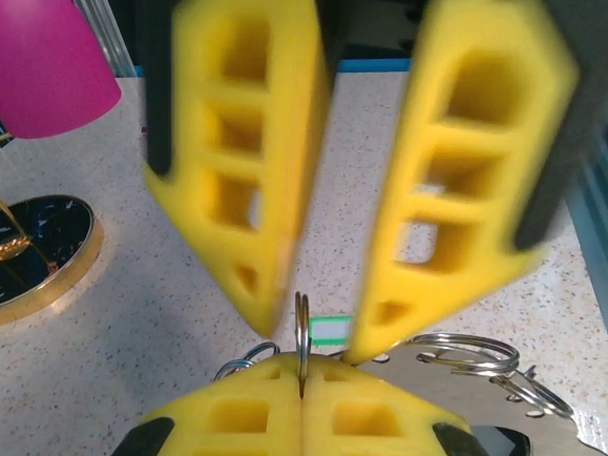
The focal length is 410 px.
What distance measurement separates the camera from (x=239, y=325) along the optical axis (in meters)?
0.31

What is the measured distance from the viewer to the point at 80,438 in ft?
0.85

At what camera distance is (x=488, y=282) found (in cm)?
6.6

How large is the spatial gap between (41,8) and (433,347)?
0.28m

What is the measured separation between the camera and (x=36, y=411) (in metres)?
0.28

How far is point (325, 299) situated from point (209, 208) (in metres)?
0.25

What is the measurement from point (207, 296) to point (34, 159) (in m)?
0.38

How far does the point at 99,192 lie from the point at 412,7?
44.8 cm

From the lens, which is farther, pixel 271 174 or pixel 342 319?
pixel 342 319

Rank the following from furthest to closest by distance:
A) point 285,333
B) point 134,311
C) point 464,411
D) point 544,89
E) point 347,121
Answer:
point 347,121 > point 134,311 > point 285,333 > point 464,411 > point 544,89

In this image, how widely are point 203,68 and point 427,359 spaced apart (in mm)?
97

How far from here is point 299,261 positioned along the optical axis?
34.8 centimetres

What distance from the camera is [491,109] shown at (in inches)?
2.48

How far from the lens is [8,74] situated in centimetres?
24.0

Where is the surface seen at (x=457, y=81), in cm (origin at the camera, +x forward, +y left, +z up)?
(6.1, -2.3, 2.2)

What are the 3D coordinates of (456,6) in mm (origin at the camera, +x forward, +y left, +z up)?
(53, -20, 29)

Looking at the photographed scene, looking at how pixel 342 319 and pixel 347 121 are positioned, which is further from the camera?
pixel 347 121

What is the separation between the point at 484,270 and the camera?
0.07 m

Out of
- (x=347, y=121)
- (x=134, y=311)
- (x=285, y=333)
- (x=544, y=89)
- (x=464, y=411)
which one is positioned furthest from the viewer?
(x=347, y=121)

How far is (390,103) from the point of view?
52.4 cm

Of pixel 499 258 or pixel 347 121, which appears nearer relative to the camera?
pixel 499 258

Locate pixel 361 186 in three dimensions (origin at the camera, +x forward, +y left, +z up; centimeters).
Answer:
(40.9, -5.7, 4.1)

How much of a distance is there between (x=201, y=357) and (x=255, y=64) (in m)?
0.26
